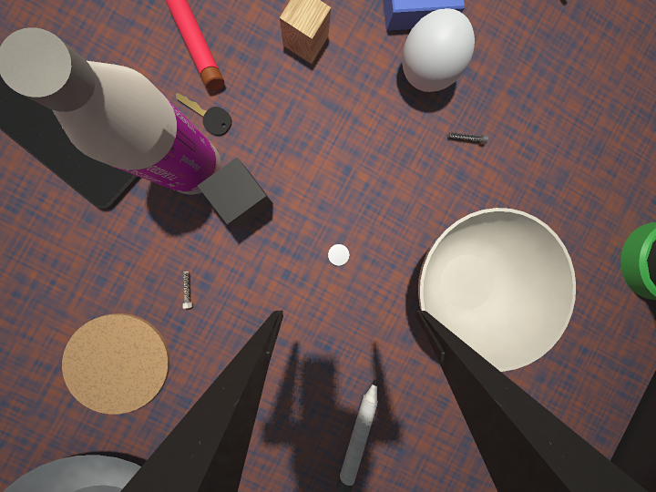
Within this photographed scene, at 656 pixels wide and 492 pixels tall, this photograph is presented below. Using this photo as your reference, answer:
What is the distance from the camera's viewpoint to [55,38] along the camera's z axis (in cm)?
11.5

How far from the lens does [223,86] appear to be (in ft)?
0.88

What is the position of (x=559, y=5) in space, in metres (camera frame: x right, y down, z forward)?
(0.258, -0.268, 0.293)

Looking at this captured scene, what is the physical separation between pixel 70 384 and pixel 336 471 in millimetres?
283

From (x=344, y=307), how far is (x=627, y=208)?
34.4cm

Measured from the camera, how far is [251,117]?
0.27 metres

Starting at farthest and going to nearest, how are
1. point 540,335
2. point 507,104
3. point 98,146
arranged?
point 507,104, point 540,335, point 98,146

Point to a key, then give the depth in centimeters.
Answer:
(210, 117), 26.4 centimeters

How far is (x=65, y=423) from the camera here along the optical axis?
26.1 centimetres

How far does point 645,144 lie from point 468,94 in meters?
0.22

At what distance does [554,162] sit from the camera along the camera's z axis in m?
0.29

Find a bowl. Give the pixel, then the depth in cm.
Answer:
(500, 285), 28.7 cm

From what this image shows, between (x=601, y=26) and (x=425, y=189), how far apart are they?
10.84 inches

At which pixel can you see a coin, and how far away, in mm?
(338, 254), 277 mm

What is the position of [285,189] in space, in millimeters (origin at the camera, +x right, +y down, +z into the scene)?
(-44, -58, 274)

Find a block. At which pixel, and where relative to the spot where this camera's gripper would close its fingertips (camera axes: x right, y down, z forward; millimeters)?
[235, 194], offset (-90, -78, 92)

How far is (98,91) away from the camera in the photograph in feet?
0.44

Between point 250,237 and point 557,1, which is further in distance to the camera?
point 557,1

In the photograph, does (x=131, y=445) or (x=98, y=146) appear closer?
(x=98, y=146)

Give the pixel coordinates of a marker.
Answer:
(358, 440)

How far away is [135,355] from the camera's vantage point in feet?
0.86

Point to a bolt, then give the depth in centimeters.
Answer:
(187, 292), 26.3 centimeters

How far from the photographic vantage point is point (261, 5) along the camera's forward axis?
26.9 centimetres
